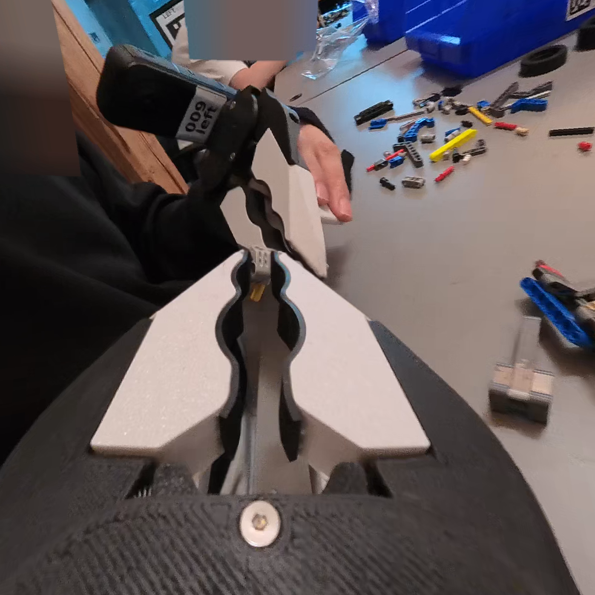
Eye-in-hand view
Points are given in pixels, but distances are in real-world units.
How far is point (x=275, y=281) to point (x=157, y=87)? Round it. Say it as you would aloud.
sixteen centimetres
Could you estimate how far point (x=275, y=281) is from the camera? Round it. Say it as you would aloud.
twelve centimetres
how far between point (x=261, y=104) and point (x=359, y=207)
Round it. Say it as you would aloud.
nineteen centimetres
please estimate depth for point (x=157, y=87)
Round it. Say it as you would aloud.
twenty centimetres
